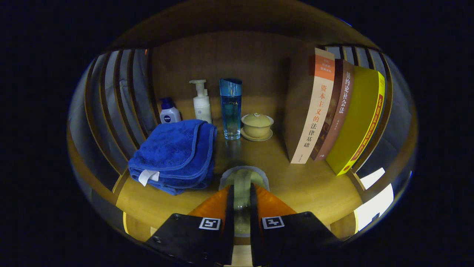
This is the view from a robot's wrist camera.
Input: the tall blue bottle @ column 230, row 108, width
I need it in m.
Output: Probably around 0.050 m.
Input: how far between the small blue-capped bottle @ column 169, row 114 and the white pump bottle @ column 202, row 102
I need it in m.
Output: About 0.112 m apart.
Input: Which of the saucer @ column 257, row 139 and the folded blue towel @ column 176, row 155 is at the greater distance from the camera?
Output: Probably the saucer.
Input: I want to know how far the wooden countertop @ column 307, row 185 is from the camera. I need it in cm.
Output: I'd estimate 20.5 cm.
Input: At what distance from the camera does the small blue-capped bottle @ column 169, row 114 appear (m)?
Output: Somewhere near 0.315 m.
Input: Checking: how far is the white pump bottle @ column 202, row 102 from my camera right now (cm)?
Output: Estimated at 31.1 cm.
